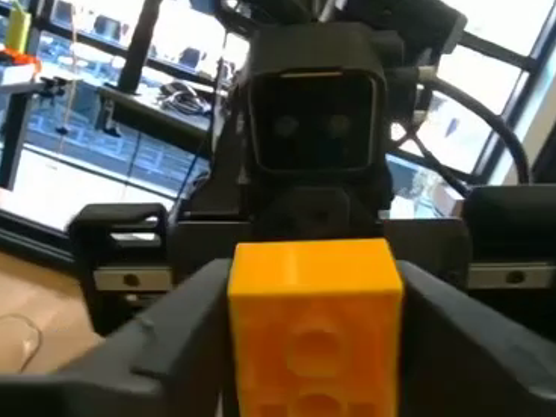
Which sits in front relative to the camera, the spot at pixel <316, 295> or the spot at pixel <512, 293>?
The spot at pixel <316, 295> is nearer.
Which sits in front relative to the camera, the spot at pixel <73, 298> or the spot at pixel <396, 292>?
The spot at pixel <396, 292> is nearer.
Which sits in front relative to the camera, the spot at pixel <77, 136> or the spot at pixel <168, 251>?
The spot at pixel <168, 251> is nearer.
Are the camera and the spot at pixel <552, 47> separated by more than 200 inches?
No.
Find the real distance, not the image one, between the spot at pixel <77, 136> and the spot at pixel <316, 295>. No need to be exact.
They're about 130 inches apart.
